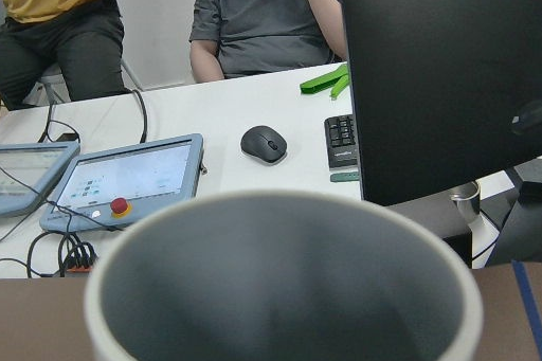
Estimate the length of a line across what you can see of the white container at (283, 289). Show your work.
True span ≈ 8.3 cm
Edges: (87, 289), (476, 289)
Apparent span = 476 − 87 = 389 px
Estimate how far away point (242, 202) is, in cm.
14.1
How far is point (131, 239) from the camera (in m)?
0.124
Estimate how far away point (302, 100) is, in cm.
107.3
